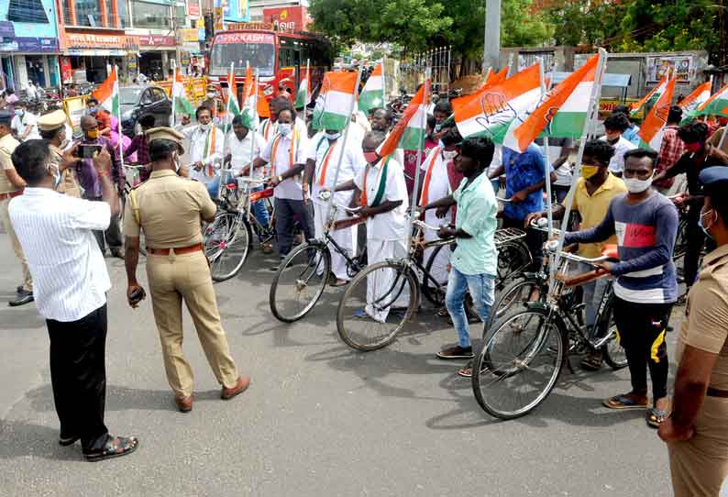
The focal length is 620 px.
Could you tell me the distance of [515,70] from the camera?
1923 centimetres

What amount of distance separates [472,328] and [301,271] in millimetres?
1662

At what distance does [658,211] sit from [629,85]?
17.0 metres

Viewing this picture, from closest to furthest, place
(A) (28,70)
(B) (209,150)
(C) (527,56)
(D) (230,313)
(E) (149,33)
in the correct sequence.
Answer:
1. (D) (230,313)
2. (B) (209,150)
3. (C) (527,56)
4. (A) (28,70)
5. (E) (149,33)

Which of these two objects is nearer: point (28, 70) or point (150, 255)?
point (150, 255)

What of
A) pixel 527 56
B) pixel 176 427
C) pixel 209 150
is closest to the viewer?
pixel 176 427

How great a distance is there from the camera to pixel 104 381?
368 centimetres

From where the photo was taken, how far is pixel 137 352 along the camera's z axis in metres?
5.07

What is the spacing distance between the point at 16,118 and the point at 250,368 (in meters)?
11.7

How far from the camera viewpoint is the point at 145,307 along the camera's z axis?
6102mm

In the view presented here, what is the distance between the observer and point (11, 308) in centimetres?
610

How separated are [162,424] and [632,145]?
5704mm

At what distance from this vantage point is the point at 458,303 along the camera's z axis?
4.72 metres

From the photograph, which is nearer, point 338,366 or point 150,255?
point 150,255

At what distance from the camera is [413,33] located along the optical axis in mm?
26219

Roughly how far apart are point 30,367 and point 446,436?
3.30m

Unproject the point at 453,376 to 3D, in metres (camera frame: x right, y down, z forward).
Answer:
(0.67, 0.96, 4.66)

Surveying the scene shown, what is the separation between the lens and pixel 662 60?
1764 centimetres

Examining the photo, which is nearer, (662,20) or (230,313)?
(230,313)

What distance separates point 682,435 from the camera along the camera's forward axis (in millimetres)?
2219

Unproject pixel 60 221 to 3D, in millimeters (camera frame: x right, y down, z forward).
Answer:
(-1614, -144, 3297)

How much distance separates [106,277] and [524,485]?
8.69 ft

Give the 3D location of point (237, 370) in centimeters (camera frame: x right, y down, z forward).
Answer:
(-90, 87, 439)
